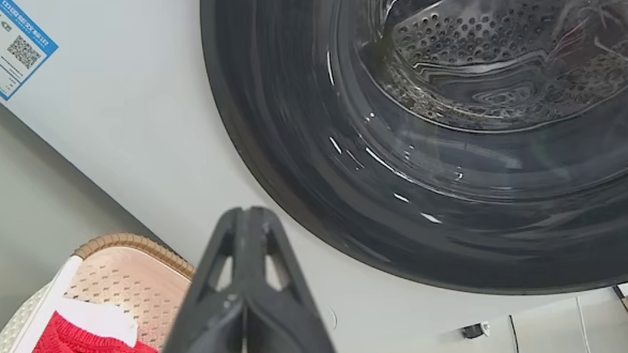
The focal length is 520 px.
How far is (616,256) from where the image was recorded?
510 mm

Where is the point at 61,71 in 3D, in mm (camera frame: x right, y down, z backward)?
(-253, -106, -496)

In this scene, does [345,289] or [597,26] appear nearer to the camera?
[597,26]

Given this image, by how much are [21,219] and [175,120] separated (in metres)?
0.213

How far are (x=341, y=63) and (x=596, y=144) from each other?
240 mm

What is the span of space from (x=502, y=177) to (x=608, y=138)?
0.093 meters

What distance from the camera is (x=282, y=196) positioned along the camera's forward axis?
1.635 ft

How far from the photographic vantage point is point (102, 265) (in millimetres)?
455

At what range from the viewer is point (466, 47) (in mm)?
485

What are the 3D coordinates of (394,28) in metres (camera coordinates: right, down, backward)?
(0.068, -0.129, -0.476)

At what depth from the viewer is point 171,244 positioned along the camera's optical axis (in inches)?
23.85

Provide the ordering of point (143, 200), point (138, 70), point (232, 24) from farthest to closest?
point (143, 200), point (138, 70), point (232, 24)

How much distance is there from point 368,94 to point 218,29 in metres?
0.151

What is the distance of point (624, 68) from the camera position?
464 millimetres

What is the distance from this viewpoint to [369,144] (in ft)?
1.642

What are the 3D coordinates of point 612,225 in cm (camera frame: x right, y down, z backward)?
(26.8, 4.5, -50.2)

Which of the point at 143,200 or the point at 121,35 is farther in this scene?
the point at 143,200

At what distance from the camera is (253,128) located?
18.24 inches

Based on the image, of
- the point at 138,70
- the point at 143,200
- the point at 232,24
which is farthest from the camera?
the point at 143,200

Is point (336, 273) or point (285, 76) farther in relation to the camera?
point (336, 273)

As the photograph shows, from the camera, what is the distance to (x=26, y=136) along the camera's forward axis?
1.911 ft

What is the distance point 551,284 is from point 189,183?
1.244ft
